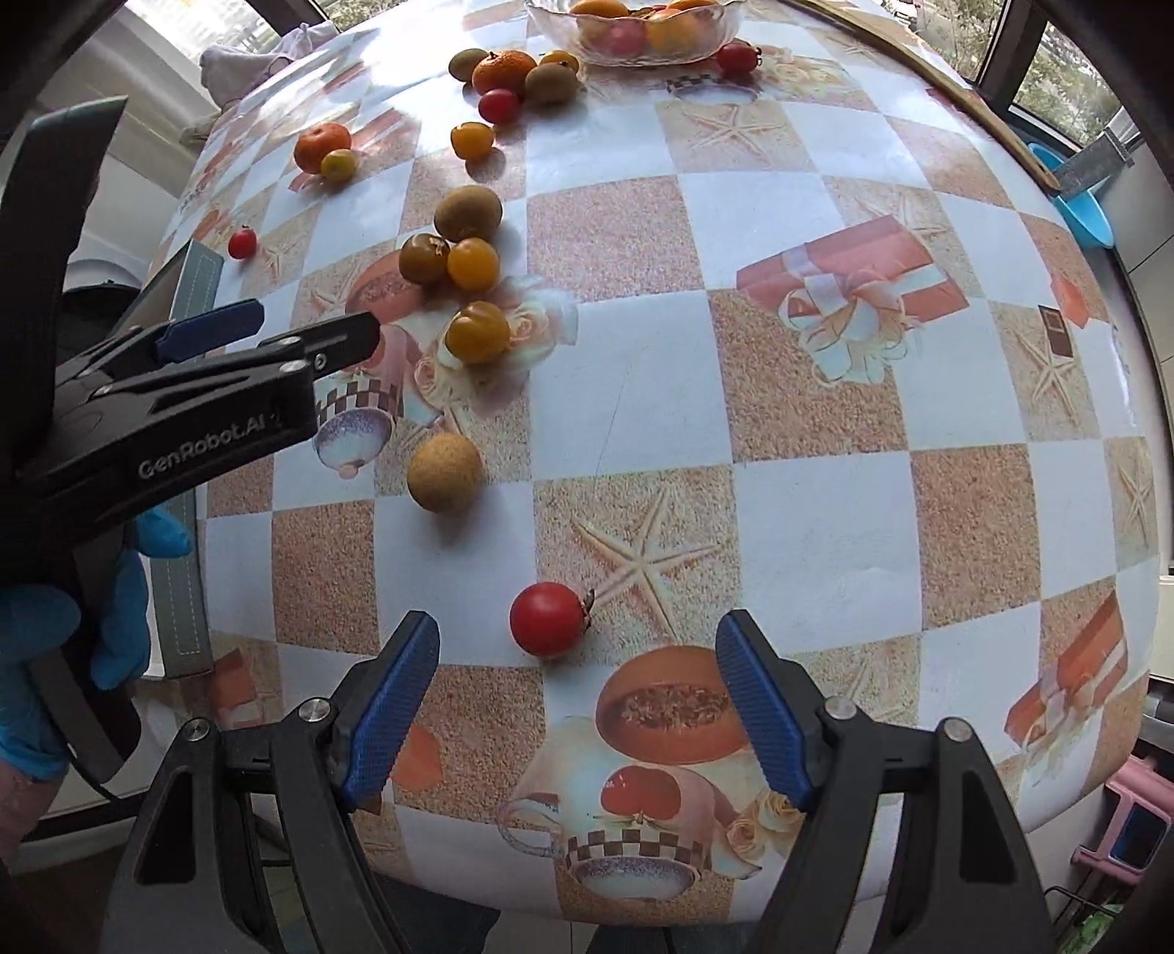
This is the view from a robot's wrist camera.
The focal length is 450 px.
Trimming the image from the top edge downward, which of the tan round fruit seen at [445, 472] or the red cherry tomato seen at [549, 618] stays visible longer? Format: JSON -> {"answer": "the red cherry tomato"}
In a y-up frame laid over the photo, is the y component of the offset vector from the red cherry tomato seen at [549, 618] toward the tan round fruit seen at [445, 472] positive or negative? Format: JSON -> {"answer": "positive"}
